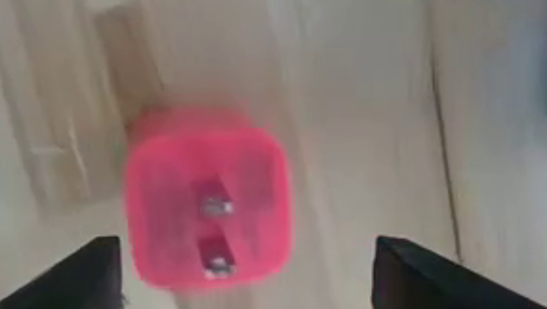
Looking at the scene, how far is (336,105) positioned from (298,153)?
0.055 ft

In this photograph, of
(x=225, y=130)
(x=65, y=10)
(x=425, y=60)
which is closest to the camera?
(x=225, y=130)

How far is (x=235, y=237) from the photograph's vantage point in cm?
13.8

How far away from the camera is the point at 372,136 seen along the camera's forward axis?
179mm

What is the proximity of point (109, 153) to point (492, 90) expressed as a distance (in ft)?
0.356

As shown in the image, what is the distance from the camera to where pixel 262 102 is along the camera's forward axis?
171mm

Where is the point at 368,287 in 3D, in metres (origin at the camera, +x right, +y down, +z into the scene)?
(0.028, 0.040, 0.190)

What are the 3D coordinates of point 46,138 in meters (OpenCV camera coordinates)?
(-0.061, -0.004, 0.161)

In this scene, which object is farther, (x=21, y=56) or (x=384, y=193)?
(x=384, y=193)

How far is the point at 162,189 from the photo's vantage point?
0.435ft

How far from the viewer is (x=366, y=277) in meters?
0.189

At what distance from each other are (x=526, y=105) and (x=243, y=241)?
0.097 meters

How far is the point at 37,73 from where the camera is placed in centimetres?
15.7

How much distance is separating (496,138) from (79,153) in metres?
0.118

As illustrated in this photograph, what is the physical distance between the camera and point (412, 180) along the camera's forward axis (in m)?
0.184

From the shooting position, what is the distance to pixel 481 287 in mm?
87

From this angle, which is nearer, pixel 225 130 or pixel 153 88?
pixel 225 130

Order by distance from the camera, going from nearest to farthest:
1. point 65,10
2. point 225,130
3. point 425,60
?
point 225,130 → point 65,10 → point 425,60

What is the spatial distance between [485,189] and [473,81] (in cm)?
3.3

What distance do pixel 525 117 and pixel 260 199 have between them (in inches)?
3.59

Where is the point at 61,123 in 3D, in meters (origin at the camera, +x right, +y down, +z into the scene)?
(-0.057, -0.009, 0.161)

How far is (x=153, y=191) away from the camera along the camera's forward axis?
0.434ft

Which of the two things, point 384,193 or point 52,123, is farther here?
point 384,193
